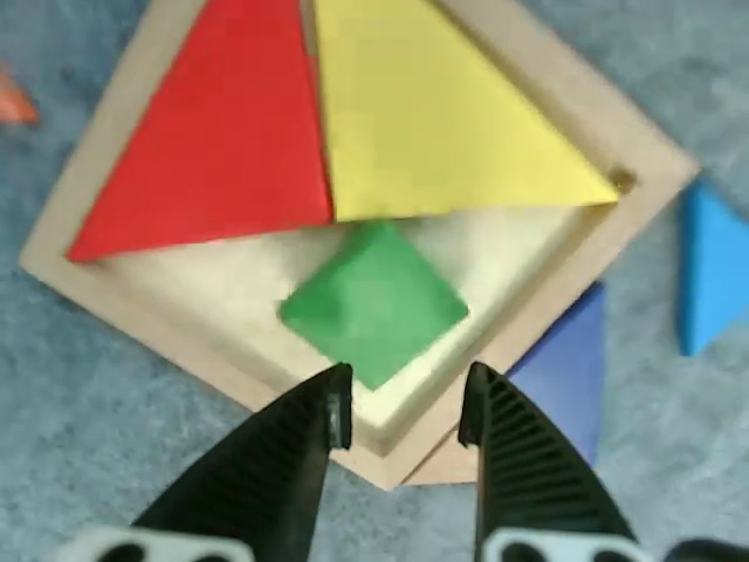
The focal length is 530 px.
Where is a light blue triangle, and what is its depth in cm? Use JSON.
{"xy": [713, 269], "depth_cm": 13.4}
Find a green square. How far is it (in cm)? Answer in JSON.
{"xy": [375, 301], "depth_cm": 13.2}
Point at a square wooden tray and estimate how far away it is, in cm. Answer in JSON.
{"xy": [110, 287], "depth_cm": 13.5}
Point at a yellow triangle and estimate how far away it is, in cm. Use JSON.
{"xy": [433, 118], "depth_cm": 12.0}
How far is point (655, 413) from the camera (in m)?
0.158
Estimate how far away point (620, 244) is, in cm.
13.1
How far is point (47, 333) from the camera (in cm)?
14.9
